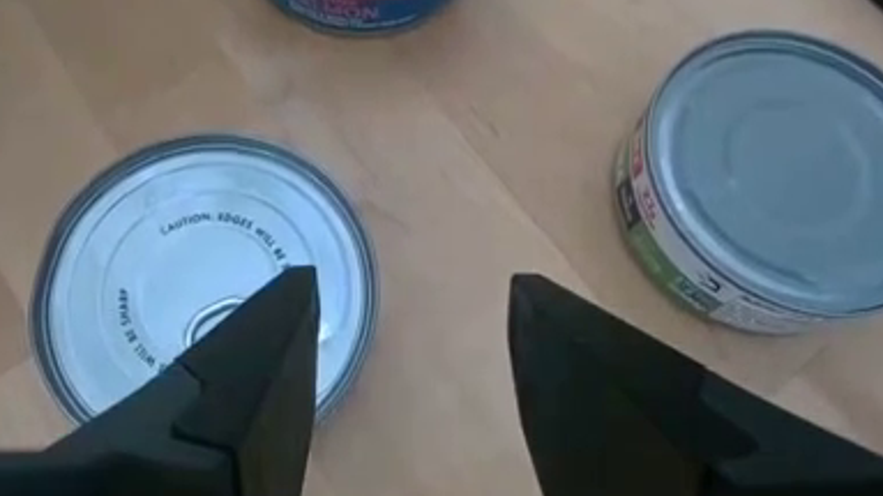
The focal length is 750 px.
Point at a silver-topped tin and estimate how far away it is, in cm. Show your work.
Location: (213, 213)
Edges: (36, 280), (375, 273)
Apparent size = √((375 − 36)² + (280 − 273)²) = 339 px
Real size ≈ 8.4 cm
Distance from the camera = focal length × real size / apparent size = 750 × 8.4 / 339 = 18.6 cm
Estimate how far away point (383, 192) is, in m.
0.229
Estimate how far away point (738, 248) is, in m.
0.190
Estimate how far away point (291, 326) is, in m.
0.084
